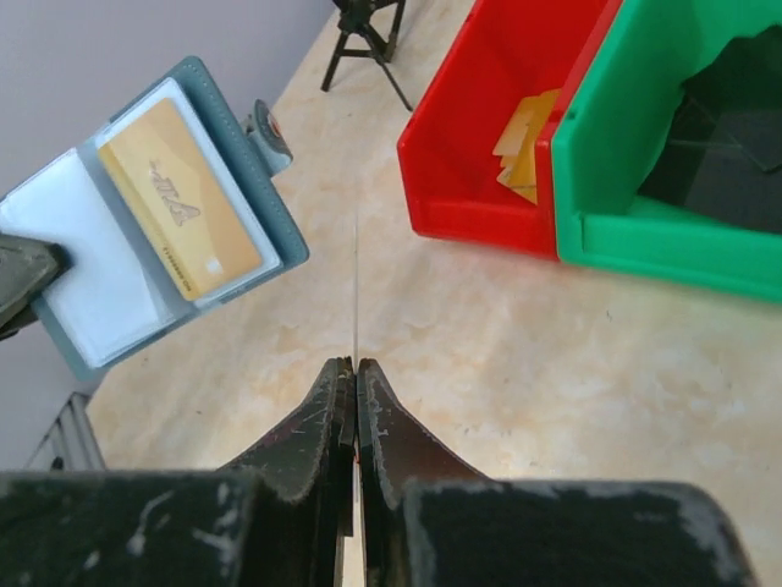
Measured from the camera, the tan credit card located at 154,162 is 25 cm away.
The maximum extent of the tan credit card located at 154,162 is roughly 8 cm.
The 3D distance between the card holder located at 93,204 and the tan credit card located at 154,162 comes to 4 cm.
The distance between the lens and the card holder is 26 cm.
